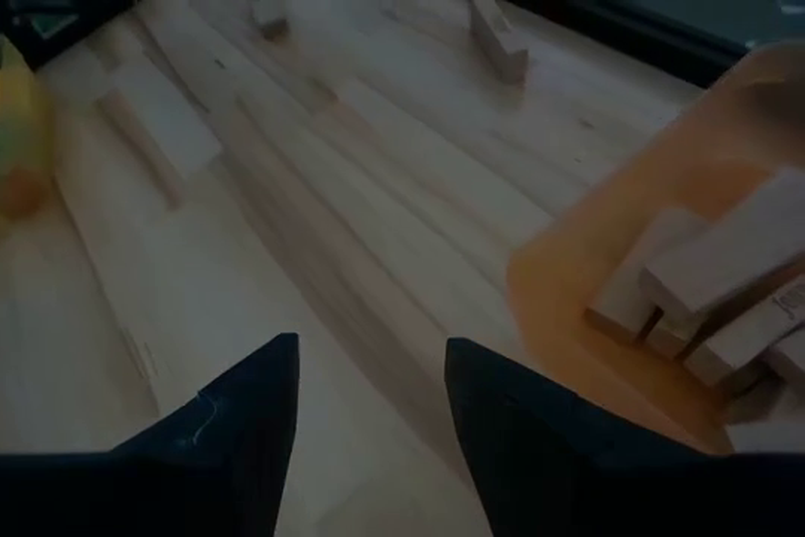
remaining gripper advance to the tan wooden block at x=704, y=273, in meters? 0.088 m
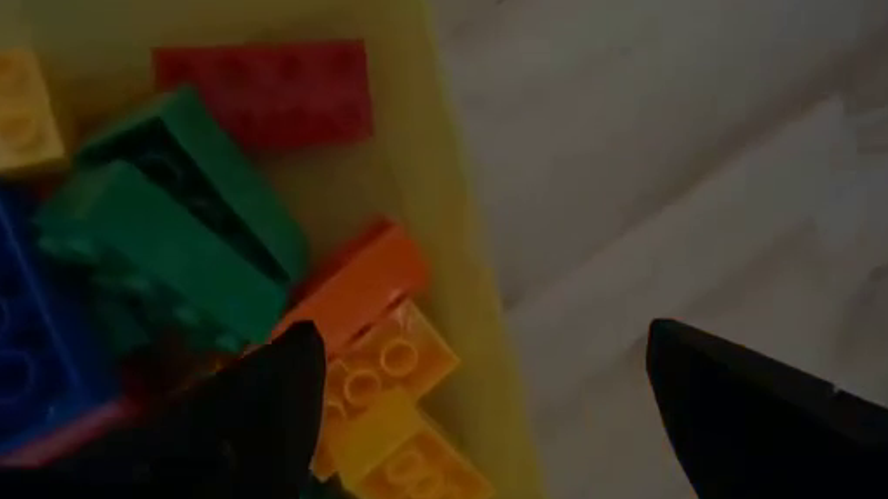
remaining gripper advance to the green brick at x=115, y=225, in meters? 0.033 m
